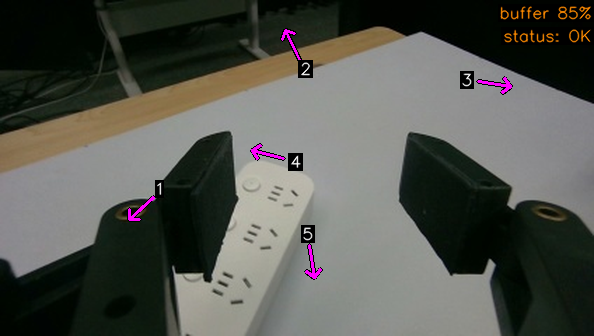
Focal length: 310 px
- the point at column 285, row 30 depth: 230.6 cm
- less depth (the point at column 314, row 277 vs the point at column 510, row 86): the point at column 314, row 277
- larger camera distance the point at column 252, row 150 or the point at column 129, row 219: the point at column 252, row 150
